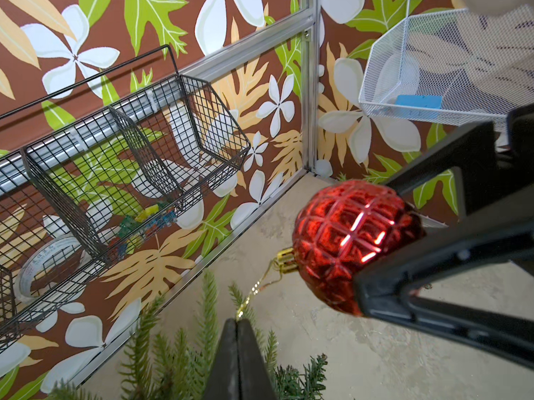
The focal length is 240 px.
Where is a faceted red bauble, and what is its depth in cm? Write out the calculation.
Pixel: (350, 240)
Edges: (310, 289), (390, 187)
Size in pixels = √((390 - 310)² + (289 - 187)²) = 130 px
True size ≈ 5.1 cm
Distance from the camera = focal length · true size / size in pixels = 240 · 5.1 / 130 = 9.4 cm
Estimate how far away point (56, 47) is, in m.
0.287
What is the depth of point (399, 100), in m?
0.426
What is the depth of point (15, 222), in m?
0.330
